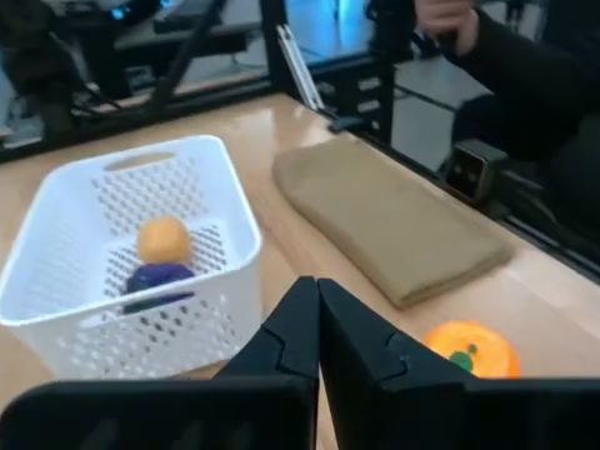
What is the distance between the surface at 183,248 and the ball near 469,350, measured point to point, in centimetres?
Around 23.0 cm
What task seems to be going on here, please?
Putting round items into a basket
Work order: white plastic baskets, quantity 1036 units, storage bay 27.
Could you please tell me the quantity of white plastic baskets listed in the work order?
1036 units
how much further back is the surface at 13,368 compared to the surface at 473,351
Give it in centimetres.
Around 5.8 cm
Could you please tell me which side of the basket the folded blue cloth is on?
The right, but the cloth is tan.
Would you say the surface at 295,300 or the surface at 75,208 is farther from the camera?
The surface at 75,208
For this image, determine the depth of the ball near 469,350. Give it in centimetres.
Around 22.2 cm
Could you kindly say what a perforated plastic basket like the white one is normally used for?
Storing or carrying things
